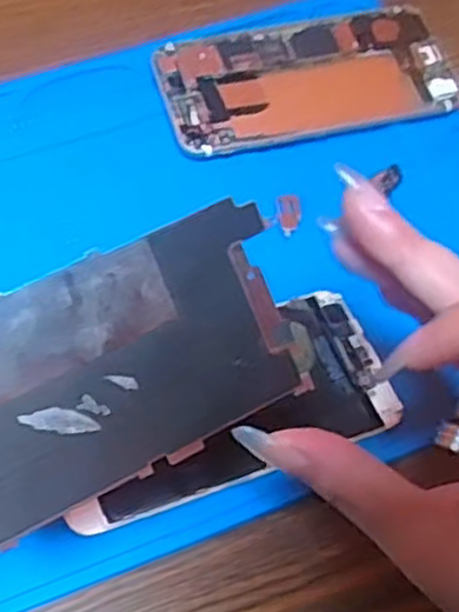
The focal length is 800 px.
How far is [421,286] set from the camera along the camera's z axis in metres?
0.227

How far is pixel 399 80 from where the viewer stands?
15.83 inches

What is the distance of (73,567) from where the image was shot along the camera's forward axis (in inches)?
10.59

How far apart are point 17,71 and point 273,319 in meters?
0.223

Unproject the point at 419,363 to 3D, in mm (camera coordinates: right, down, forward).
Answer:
(49, 15, 214)

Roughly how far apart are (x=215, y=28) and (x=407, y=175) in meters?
0.119

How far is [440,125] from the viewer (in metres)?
0.394

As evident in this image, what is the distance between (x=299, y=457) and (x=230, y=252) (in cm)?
5.9

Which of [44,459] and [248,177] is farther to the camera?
[248,177]

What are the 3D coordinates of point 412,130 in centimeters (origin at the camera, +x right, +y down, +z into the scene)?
(8.2, -7.8, 38.8)

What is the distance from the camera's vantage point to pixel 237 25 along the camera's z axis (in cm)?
41.1

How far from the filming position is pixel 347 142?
1.255ft

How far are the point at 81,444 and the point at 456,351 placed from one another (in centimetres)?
9.9

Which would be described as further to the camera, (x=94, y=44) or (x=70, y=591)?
(x=94, y=44)

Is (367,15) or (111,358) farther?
(367,15)

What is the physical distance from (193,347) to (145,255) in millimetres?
28

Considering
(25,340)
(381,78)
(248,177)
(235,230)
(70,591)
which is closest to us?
(25,340)

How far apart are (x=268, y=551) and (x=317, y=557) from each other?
0.017 metres

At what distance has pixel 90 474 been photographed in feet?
0.681

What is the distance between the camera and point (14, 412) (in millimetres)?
202

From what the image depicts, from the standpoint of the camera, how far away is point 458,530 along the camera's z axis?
0.223 metres

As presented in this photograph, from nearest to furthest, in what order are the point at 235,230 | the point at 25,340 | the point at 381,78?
the point at 25,340 → the point at 235,230 → the point at 381,78

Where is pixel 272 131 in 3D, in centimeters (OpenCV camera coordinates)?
(1.8, -7.8, 37.9)
